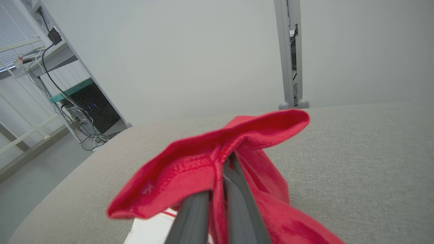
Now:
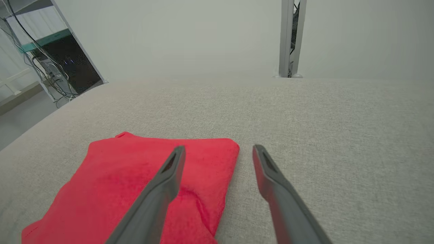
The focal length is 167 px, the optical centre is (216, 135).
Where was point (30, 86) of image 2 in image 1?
[57, 130]
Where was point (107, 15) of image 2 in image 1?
[127, 68]
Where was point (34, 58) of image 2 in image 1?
[63, 106]
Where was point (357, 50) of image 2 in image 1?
[357, 72]
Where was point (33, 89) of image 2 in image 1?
[61, 133]
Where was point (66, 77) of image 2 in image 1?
[91, 120]
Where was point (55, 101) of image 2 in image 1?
[80, 142]
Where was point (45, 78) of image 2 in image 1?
[71, 122]
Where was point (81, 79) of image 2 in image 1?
[104, 120]
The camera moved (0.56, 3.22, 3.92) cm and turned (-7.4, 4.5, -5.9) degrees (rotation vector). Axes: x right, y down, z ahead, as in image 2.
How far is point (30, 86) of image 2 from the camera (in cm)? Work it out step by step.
Same point in image 1: (57, 130)
Lens distortion: too large to triangulate
Estimated depth ≈ 159.5 cm
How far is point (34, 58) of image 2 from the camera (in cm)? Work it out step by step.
Same point in image 1: (63, 106)
Lens distortion: too large to triangulate
Estimated depth ≈ 122.3 cm
